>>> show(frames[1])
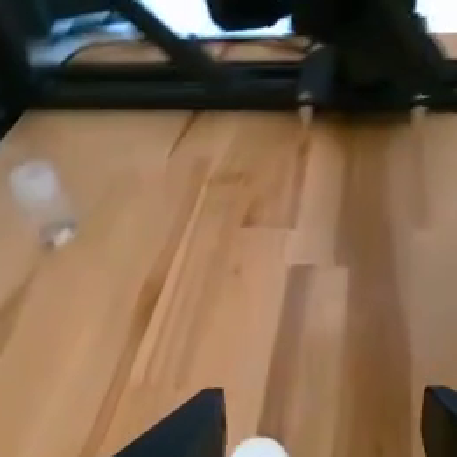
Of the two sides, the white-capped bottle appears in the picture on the left.
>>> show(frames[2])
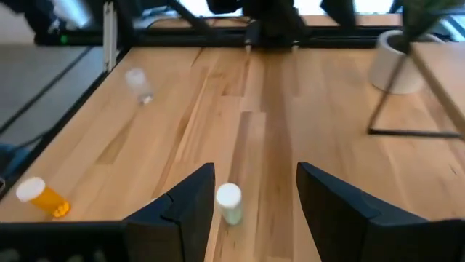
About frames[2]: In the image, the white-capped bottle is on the left.
